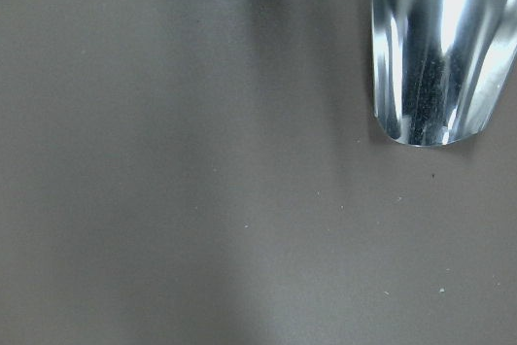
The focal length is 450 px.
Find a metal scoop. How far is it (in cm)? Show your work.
Location: (444, 50)
Edge pixels: (374, 70), (509, 70)
Apparent size = 509 - 374 = 135 px
Actual size: about 8.1 cm
Depth = focal length * actual size / apparent size = 450 * 8.1 / 135 = 27.0 cm
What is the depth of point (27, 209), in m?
0.309
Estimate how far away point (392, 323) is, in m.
0.316
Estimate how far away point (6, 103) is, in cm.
30.1
